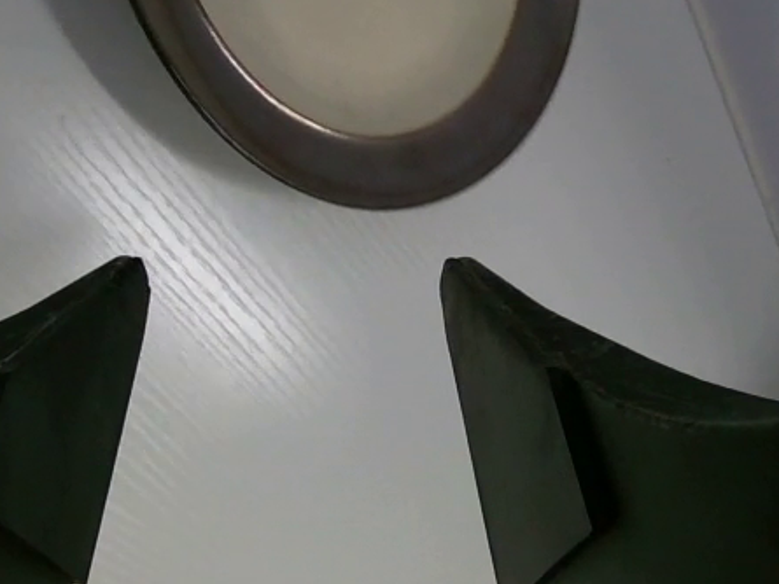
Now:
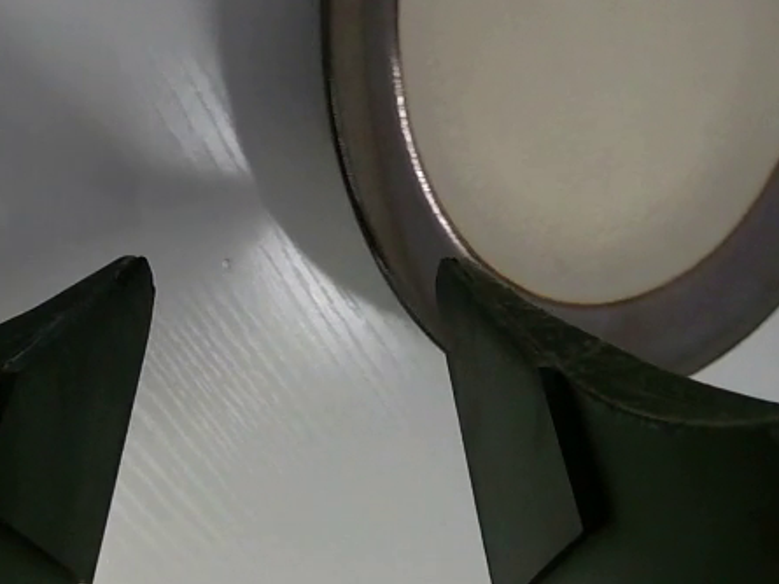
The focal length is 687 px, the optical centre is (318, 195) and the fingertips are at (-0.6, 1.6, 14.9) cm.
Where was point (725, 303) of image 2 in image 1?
[489, 131]
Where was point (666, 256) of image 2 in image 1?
[436, 100]
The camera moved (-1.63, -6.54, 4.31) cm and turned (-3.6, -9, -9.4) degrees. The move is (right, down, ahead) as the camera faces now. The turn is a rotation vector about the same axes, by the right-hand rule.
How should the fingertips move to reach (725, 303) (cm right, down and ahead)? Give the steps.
In image 1: (489, 131)
Lens distortion: small
Corrected for the turn = (489, 131) rotated by (3.6, 9, 9.4) degrees = (623, 122)
Shift in y = 122 - 303 = -181 px
Pixels from centre = 122 - 195 = -73 px
Depth = (focal length × move down - pixels from centre × move ahead) / shift = (687 × (-6.54) - (-73) × 4.31) / (-181) = (-4492.98 - (-314.63)) / (-181) = -4178.35 / (-181) = 23.1 cm
Right of the camera ≈ 13.9 cm
Down from the camera ≈ 3.7 cm
Offset = (right, down, depth) - fingertips = (13.9, 3.7, 23.1) - (-0.6, 1.6, 14.9) = (14.5, 2.1, 8.2) cm
Between the fingers? no
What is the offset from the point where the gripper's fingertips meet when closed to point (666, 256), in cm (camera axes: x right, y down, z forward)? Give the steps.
In image 1: (436, 100)
Lens distortion: small
Corrected for the turn = (436, 100) rotated by (3.6, 9, 9.4) degrees = (571, 82)
Shift in y = 82 - 256 = -174 px
Pixels from centre = 82 - 195 = -113 px
Depth = (focal length × move down - pixels from centre × move ahead) / shift = (687 × (-6.54) - (-113) × 4.31) / (-174) = (-4492.98 - (-487.03)) / (-174) = -4005.95 / (-174) = 23.0 cm
Right of the camera ≈ 11.8 cm
Down from the camera ≈ 2.1 cm
Offset = (right, down, depth) - fingertips = (11.8, 2.1, 23.0) - (-0.6, 1.6, 14.9) = (12.4, 0.5, 8.1) cm
Between the fingers? no
